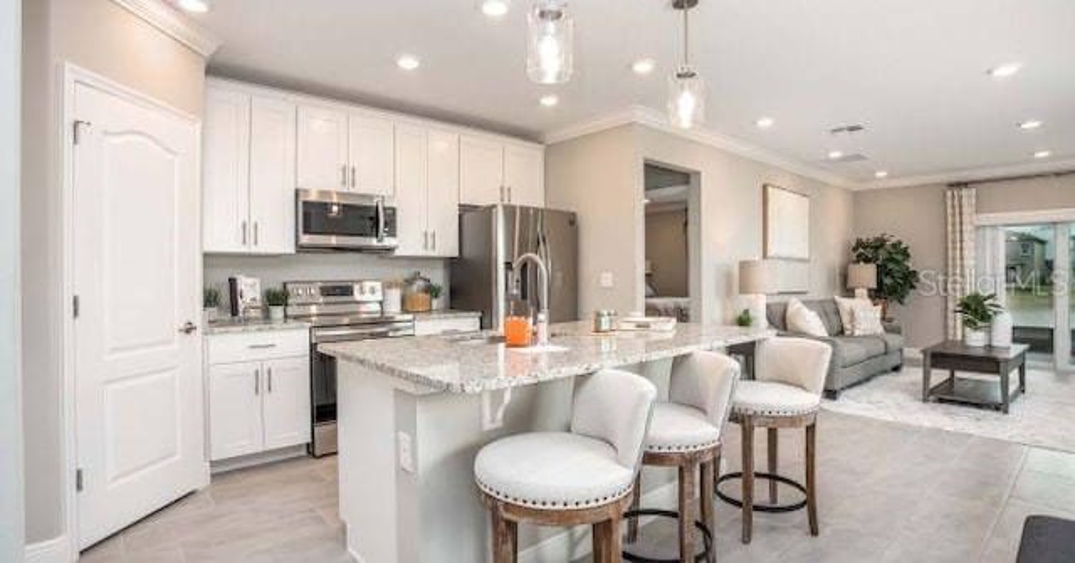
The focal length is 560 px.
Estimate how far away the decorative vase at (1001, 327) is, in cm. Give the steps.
Opposite edges: (1001, 311), (1001, 347)
Actual size: about 34.2 cm
Size in the image = 347 - 311 = 36 px
Distance = focal length * actual size / size in the image = 560 * 34.2 / 36 = 532.0 cm
